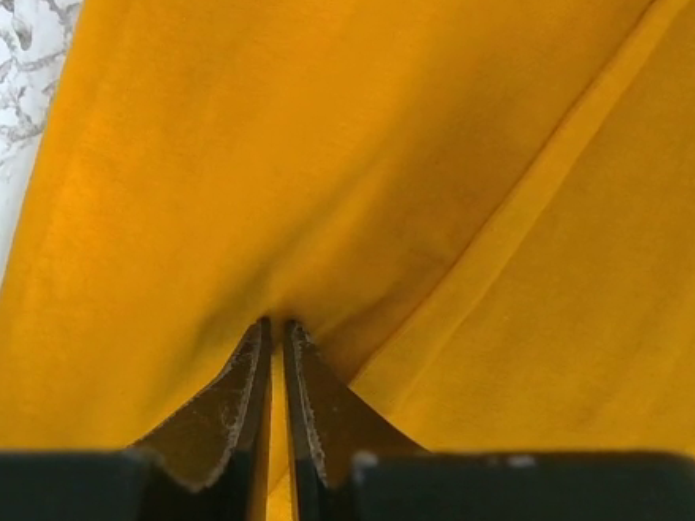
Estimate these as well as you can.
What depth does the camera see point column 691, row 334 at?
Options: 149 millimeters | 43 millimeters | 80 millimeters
149 millimeters
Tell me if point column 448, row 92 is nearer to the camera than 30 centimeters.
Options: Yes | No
Yes
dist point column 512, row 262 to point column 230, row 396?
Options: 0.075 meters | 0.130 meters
0.075 meters
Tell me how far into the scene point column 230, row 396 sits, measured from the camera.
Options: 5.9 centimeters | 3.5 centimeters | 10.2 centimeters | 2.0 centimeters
10.2 centimeters
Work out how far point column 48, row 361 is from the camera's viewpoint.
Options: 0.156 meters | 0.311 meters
0.156 meters
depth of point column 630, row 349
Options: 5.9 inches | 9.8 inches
5.9 inches
